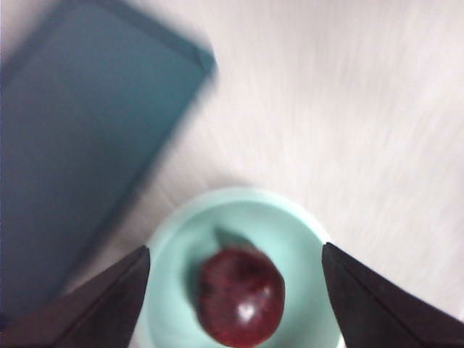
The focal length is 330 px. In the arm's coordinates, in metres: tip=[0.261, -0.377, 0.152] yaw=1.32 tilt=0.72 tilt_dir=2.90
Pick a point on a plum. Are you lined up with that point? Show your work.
Plum: pixel (241, 296)
Spot straight below the gripper: (241, 269)
Error right in the image ~ 0.000 m
Error up in the image ~ -0.015 m
Image right, in the arm's axes = (cos(yaw), sin(yaw)) = (cos(1.32), sin(1.32)) = (0.248, 0.969)
Image up, in the arm's axes = (-sin(yaw), cos(yaw)) = (-0.969, 0.248)
Move = error right * image right + error up * image up = 0.000 * (0.248, 0.969) + (-0.015) * (-0.969, 0.248) = (0.015, -0.004) m
New position = tip + move = (0.261, -0.377) + (0.015, -0.004) = (0.276, -0.381) m
Distance to move = sqrt(0.015**2 + (-0.004)**2) = 0.016 m
Lined up (within 0.02 m)? 0.016 < 0.02, so yes
